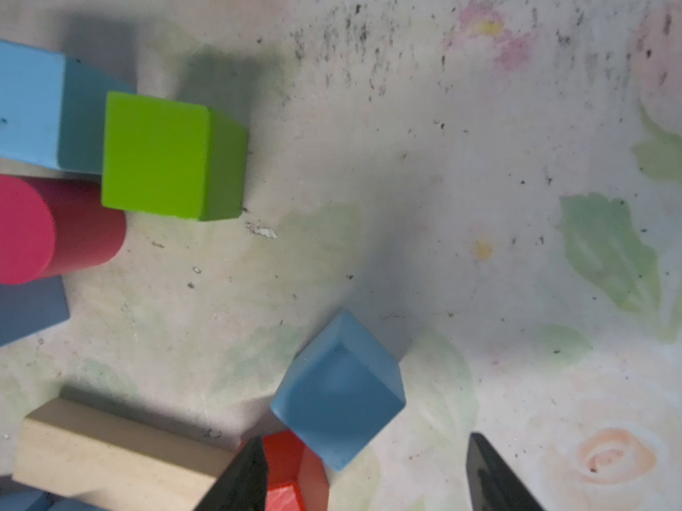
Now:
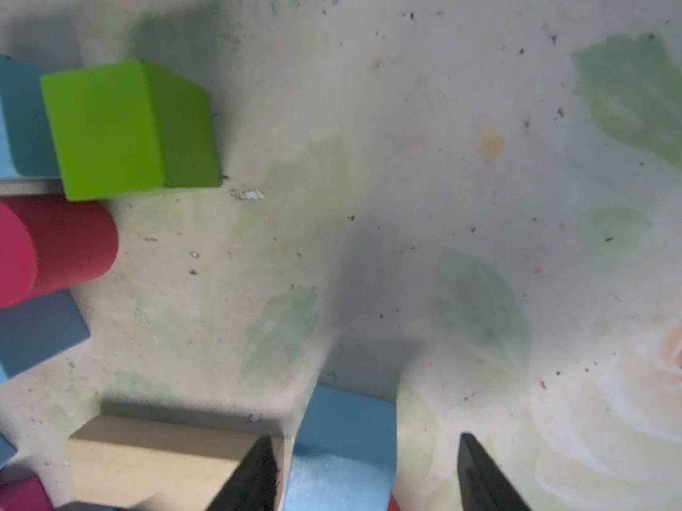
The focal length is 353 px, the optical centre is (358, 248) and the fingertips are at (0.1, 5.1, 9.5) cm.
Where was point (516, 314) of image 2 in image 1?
[470, 395]
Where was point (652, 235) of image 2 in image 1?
[590, 357]
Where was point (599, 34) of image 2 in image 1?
[584, 188]
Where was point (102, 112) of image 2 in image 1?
[159, 141]
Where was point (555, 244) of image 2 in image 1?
[514, 345]
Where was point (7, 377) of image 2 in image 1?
out of view
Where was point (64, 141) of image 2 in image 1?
[115, 154]
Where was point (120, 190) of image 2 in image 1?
[156, 212]
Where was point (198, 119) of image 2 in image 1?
[238, 160]
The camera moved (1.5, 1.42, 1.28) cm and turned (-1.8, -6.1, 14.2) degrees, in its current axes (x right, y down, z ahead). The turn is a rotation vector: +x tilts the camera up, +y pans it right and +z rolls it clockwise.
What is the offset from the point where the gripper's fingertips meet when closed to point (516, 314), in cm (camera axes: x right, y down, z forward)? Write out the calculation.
Match in image 1: (470, 395)
Lens distortion: small, but non-square pixels can throw off triangulation
Estimated depth ≈ 12.0 cm
Right of the camera = (x − centre x) × depth / focal length = (516 − 358) × 12.0 / 353 = 5.4 cm
Down from the camera = (y − centre y) × depth / focal length = (314 − 248) × 12.0 / 353 = 2.2 cm
Offset = (right, down, depth) − fingertips = (5.4, 2.2, 12.0) − (0.1, 5.1, 9.5) = (5.3, -2.9, 2.5) cm
Between the fingers? no
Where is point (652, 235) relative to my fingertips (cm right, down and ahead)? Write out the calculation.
Match in image 1: (590, 357)
Lens distortion: small, but non-square pixels can throw off triangulation
Estimated depth ≈ 11.2 cm
Right of the camera = (x − centre x) × depth / focal length = (652 − 358) × 11.2 / 353 = 9.3 cm
Down from the camera = (y − centre y) × depth / focal length = (235 − 248) × 11.2 / 353 = -0.4 cm
Offset = (right, down, depth) − fingertips = (9.3, -0.4, 11.2) − (0.1, 5.1, 9.5) = (9.2, -5.5, 1.7) cm
Between the fingers? no
